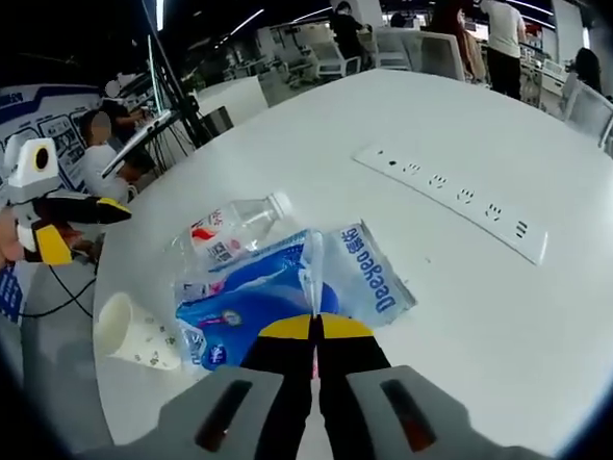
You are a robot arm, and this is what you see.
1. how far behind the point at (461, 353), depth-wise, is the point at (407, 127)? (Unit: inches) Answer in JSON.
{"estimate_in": 8.7}
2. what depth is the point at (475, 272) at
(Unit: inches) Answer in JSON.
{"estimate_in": 6.2}
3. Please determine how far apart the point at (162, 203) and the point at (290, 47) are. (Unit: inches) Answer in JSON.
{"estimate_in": 204.0}
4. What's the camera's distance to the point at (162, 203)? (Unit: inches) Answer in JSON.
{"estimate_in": 16.4}
